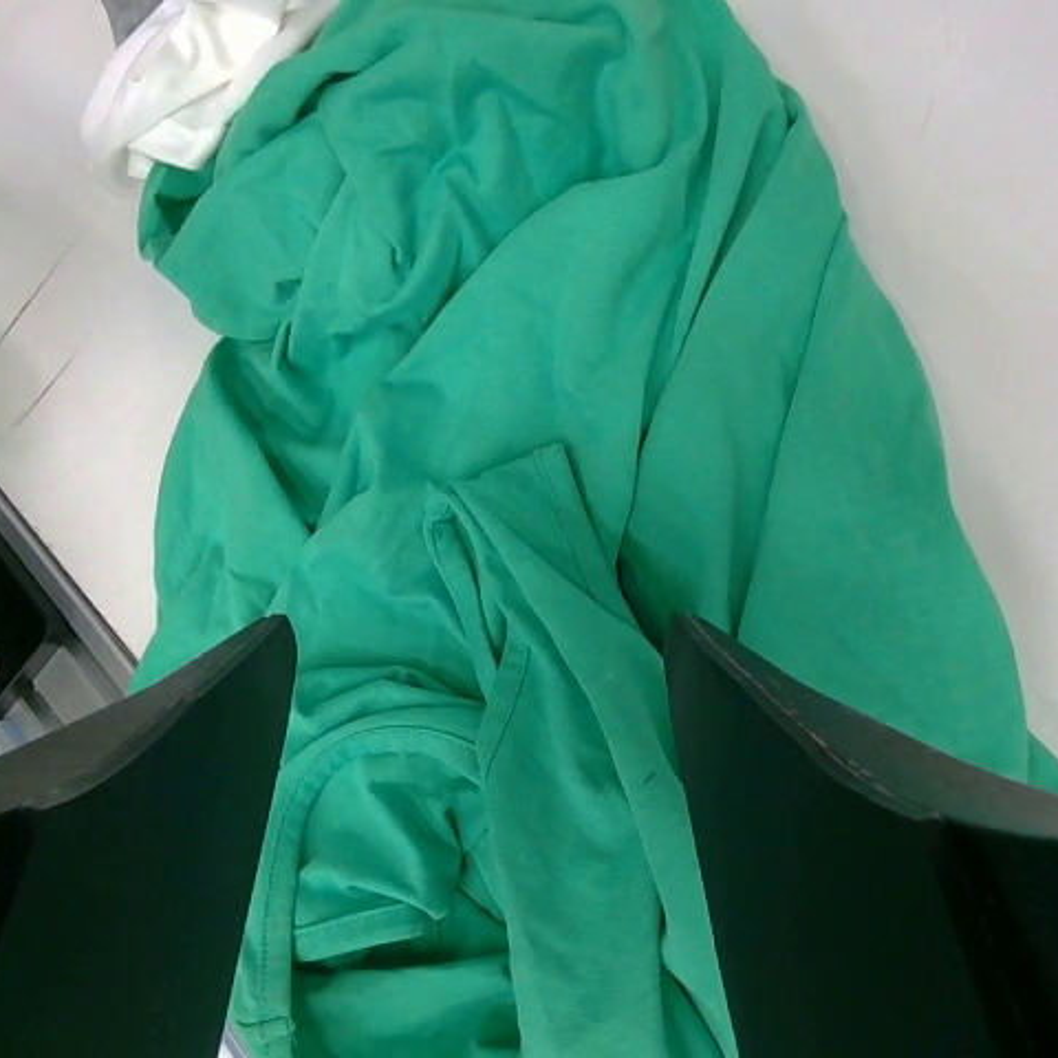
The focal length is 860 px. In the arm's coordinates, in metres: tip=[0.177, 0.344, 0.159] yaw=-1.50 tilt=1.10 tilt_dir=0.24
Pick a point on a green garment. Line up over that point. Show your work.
Green garment: at (560, 380)
Where the gripper would land: (585, 666)
Error right in the image ~ -0.010 m
Error up in the image ~ 0.091 m
Image right, in the arm's axes = (cos(yaw), sin(yaw)) = (cos(-1.50), sin(-1.50)) = (0.071, -0.997)
Image up, in the arm's axes = (-sin(yaw), cos(yaw)) = (0.997, 0.071)
Move = error right * image right + error up * image up = -0.010 * (0.071, -0.997) + 0.091 * (0.997, 0.071) = (0.090, 0.016) m
New position = tip + move = (0.177, 0.344) + (0.090, 0.016) = (0.267, 0.360) m
Distance to move = sqrt(0.090**2 + 0.016**2) = 0.091 m
Lined up before moving (within 0.02 m)? 0.091 >= 0.02, so no
